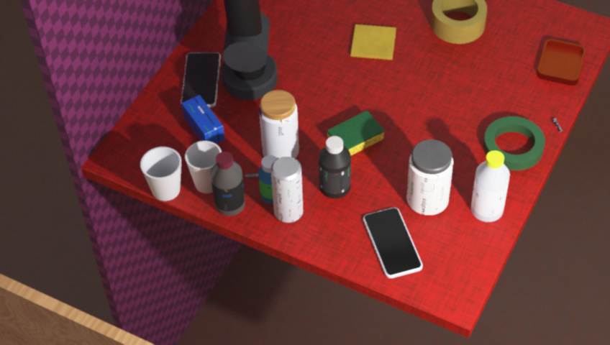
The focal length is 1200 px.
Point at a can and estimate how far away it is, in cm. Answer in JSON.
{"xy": [287, 189], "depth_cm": 209.8}
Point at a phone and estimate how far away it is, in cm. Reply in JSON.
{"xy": [392, 243], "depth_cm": 213.8}
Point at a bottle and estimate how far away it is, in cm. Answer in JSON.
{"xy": [490, 187], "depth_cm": 209.3}
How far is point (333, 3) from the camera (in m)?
2.53
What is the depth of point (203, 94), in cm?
236.8
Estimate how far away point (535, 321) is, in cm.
309.3
